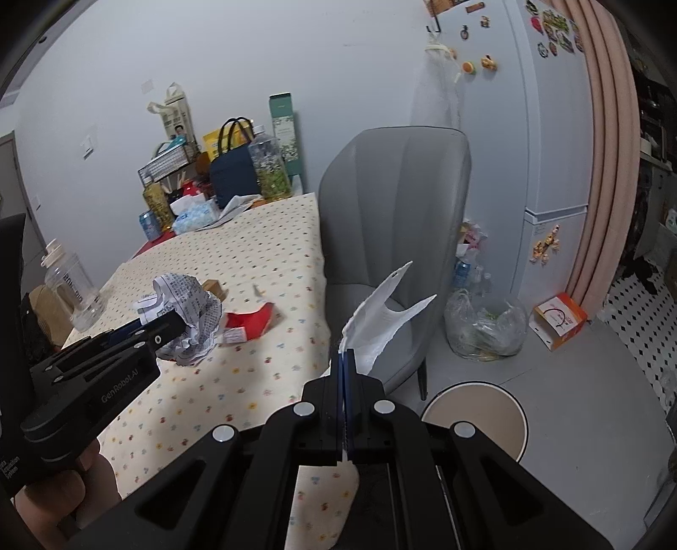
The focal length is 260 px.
Prompt: Estimate the camera's range to pixel 230,174. Measure in centimeters.
Response: 70.8

Prompt: Estimate the camera's range to pixel 316,127. Measure in centimeters.
Response: 94.8

Prompt: Estimate the camera's range to pixel 351,427. Measure in centimeters.
Response: 7.2

